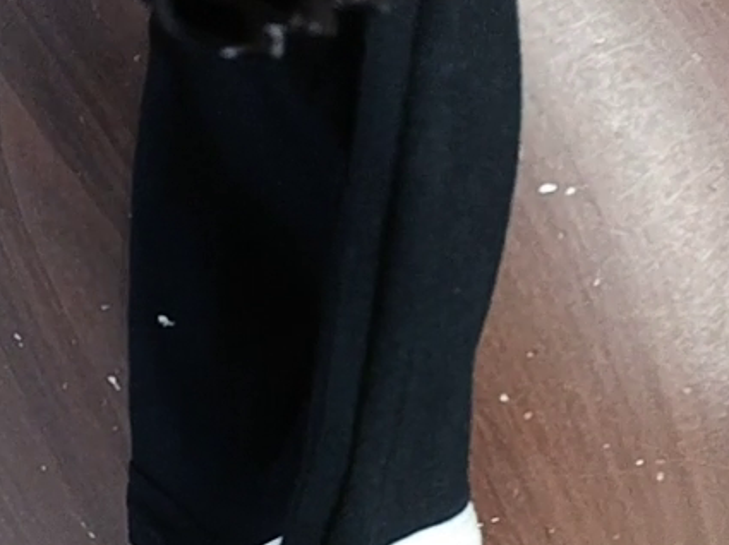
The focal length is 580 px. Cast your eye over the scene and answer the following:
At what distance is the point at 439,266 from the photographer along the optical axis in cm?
15.2

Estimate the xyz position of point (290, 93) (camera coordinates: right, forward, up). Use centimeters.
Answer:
(-2.0, 16.1, 5.2)

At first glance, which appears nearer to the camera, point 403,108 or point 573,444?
point 403,108

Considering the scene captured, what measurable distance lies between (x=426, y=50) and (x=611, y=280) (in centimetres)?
8.7

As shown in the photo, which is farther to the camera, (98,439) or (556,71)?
(98,439)

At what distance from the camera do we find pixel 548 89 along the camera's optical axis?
168 mm

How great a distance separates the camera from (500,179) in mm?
158

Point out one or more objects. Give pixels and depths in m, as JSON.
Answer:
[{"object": "underwear", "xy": [309, 307], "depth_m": 0.169}]

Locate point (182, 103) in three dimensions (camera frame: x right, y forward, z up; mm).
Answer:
(-56, 170, 54)

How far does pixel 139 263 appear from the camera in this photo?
0.178 m

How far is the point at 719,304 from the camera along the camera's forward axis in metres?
0.164

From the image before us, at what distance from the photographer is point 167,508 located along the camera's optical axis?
7.21 inches

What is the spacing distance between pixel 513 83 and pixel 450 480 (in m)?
0.117

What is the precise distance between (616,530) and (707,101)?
0.475 ft

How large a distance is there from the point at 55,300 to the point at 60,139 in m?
0.060

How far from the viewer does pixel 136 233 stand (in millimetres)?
179

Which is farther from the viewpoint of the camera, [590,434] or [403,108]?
[590,434]

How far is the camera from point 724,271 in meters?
0.163
